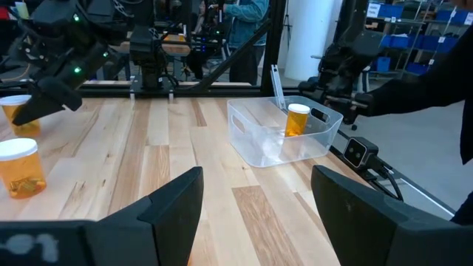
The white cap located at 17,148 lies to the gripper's left.
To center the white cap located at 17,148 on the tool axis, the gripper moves 286 mm to the left and 60 mm down.
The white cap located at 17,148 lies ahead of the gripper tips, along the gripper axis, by 174 mm.
